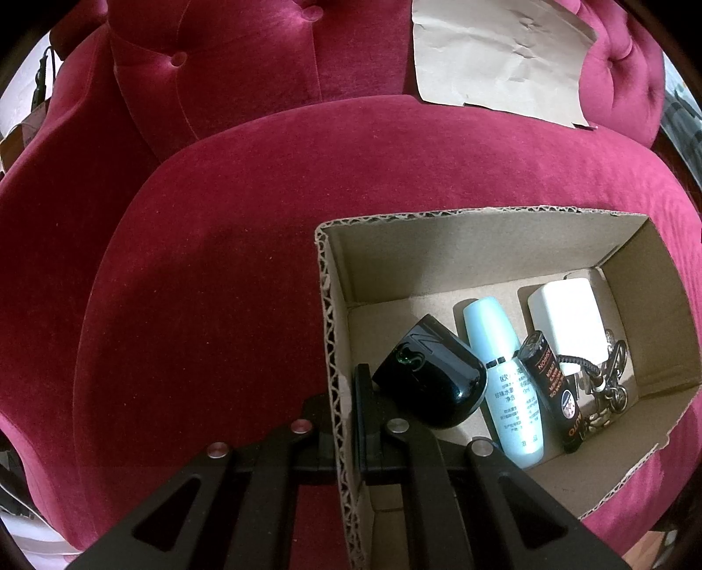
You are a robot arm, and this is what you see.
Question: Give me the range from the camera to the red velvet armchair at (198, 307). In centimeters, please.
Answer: approx. 15.8 cm

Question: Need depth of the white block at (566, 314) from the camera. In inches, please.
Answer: approx. 4.3 in

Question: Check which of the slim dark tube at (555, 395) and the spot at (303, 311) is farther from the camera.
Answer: the spot at (303, 311)

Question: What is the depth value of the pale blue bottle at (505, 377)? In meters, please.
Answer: approx. 0.106 m

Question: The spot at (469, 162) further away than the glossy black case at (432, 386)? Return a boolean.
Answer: true

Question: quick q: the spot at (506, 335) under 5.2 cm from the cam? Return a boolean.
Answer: false

